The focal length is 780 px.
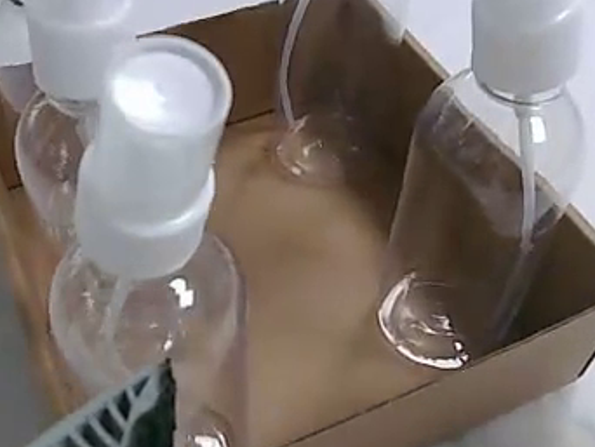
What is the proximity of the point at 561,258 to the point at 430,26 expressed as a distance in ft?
0.498

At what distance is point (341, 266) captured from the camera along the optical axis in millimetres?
284

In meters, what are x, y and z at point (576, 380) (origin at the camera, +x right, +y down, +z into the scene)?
(0.085, 0.048, 0.249)

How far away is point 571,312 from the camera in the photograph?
244 millimetres

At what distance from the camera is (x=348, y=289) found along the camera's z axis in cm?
27.7

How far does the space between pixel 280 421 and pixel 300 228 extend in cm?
7.8

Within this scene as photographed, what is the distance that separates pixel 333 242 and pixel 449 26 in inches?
5.01

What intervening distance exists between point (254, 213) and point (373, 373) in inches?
3.06

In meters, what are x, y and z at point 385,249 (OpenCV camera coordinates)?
(0.032, 0.009, 0.287)

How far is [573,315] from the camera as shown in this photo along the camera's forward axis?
24.3 cm

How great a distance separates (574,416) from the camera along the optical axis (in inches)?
9.48

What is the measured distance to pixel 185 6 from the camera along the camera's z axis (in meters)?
0.362

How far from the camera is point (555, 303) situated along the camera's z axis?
0.813ft

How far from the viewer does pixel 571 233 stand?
0.236m

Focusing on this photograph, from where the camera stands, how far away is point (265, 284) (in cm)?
27.8

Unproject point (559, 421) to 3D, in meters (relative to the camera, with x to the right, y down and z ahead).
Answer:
(0.077, 0.059, 0.240)
